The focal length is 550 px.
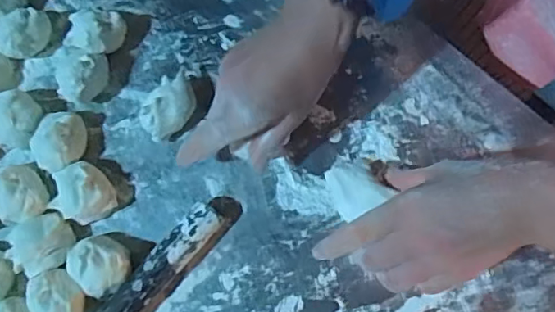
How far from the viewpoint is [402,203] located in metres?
0.38

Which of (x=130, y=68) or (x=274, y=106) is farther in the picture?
(x=130, y=68)

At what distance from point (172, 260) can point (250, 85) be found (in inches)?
6.21

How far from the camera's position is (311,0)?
1.214 feet

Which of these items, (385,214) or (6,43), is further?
(6,43)

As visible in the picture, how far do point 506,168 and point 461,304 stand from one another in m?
0.14

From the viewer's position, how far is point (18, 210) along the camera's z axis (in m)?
0.45

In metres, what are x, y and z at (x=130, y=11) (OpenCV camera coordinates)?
(-0.139, -0.137, 0.516)

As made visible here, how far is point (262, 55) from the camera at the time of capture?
15.13 inches

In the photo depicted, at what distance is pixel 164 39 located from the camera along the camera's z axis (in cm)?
50.9

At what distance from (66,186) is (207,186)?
11.6 centimetres

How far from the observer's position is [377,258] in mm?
399

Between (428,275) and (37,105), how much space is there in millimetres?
362

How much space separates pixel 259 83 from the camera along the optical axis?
385 millimetres

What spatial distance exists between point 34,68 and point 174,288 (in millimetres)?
241

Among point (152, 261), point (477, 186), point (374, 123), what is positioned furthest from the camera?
point (374, 123)

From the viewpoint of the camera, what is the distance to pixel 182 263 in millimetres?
444

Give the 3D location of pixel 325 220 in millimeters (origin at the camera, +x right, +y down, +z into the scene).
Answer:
(41, 55, 466)

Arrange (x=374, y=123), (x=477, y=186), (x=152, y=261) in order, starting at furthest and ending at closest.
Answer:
1. (x=374, y=123)
2. (x=152, y=261)
3. (x=477, y=186)

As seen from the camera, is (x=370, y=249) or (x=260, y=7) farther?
(x=260, y=7)

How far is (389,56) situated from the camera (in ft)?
1.63

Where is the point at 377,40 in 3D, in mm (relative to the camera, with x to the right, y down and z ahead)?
(91, -105, 497)

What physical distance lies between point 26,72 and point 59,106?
0.04m
